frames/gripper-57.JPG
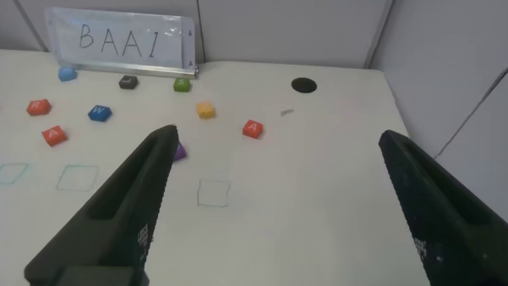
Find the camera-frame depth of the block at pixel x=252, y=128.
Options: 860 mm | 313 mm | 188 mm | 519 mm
519 mm
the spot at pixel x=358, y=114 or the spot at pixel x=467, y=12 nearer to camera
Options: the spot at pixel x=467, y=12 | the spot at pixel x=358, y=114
the spot at pixel x=467, y=12
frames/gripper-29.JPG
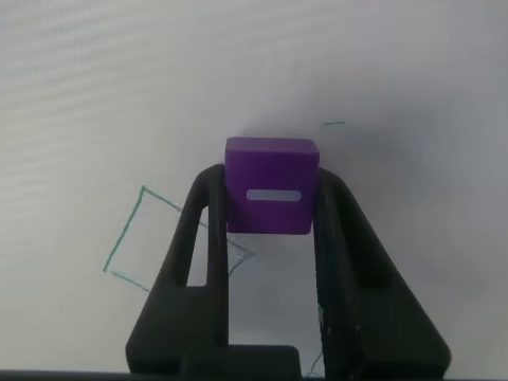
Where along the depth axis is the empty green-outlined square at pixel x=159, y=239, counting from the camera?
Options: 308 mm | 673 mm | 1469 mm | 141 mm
141 mm
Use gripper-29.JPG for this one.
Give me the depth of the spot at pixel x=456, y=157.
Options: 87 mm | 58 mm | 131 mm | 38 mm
131 mm
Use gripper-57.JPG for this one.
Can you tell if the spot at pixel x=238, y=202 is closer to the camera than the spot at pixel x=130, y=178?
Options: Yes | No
No
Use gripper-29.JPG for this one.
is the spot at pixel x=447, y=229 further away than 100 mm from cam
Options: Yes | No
Yes
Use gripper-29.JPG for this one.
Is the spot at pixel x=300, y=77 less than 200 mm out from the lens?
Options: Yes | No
Yes
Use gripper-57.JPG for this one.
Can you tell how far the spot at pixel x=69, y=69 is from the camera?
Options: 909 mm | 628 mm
628 mm
